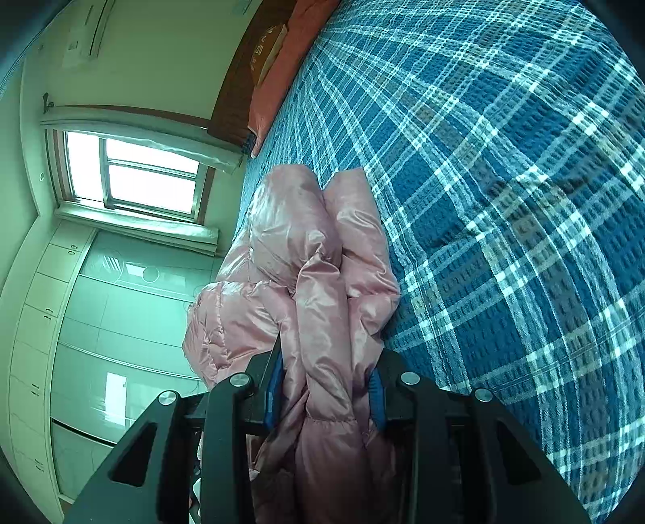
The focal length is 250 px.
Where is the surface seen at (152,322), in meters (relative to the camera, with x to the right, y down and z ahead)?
(-1.614, 0.481, 1.838)

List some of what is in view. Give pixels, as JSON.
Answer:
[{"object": "window", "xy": [136, 173]}, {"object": "plaid bedspread", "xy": [503, 201]}, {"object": "jacket", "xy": [318, 258]}]

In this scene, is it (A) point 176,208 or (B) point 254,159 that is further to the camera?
(A) point 176,208

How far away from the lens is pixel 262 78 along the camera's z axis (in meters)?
0.940

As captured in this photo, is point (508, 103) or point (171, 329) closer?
point (508, 103)

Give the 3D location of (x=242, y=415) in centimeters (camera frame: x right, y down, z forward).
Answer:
(-2.8, 4.8, 6.9)

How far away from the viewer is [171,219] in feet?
7.116

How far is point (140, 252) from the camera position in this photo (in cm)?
208.7

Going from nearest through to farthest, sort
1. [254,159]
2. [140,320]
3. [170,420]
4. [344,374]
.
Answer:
[170,420], [344,374], [254,159], [140,320]

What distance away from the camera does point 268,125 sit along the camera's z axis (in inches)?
41.57

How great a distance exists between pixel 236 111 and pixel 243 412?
179.8 cm

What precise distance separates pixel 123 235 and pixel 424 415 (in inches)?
119.80

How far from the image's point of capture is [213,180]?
1.854 m

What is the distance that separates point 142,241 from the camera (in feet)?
7.057

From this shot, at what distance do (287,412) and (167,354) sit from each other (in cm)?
230.2

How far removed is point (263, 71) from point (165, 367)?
2.288 m

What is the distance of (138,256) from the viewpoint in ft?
6.745

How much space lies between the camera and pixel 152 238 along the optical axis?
2.079m
